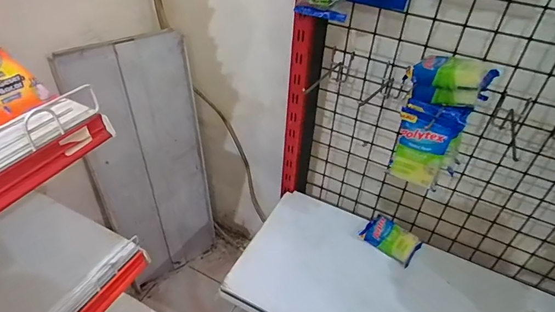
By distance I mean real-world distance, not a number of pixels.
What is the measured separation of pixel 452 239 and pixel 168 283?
947mm

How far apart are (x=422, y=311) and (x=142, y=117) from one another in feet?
2.721

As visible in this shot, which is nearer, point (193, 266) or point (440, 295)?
point (440, 295)

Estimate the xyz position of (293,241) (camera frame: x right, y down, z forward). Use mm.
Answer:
(38, 199, 877)

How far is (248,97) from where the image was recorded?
107.5 cm

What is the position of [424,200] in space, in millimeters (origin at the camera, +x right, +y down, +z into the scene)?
(341, 104, 873)

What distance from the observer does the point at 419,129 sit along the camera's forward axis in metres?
0.608

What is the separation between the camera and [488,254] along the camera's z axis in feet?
2.829

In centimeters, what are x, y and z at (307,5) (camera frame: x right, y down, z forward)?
(5.4, -27.0, 67.1)

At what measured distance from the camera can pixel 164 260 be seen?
1.301 m

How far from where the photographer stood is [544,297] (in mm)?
792

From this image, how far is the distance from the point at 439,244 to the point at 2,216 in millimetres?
939

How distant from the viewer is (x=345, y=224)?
936 mm

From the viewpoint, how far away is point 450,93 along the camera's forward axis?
2.039ft

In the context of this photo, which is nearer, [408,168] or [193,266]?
[408,168]

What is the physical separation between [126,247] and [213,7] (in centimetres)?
63.0

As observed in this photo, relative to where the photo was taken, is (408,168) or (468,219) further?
(468,219)

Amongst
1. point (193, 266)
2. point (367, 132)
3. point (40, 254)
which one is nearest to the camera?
point (40, 254)

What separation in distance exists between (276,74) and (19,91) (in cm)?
58.7

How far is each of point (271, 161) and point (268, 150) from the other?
0.124ft

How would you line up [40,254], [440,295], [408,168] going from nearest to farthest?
[408,168] < [40,254] < [440,295]

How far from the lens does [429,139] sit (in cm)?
60.5

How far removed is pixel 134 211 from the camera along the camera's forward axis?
1137 millimetres
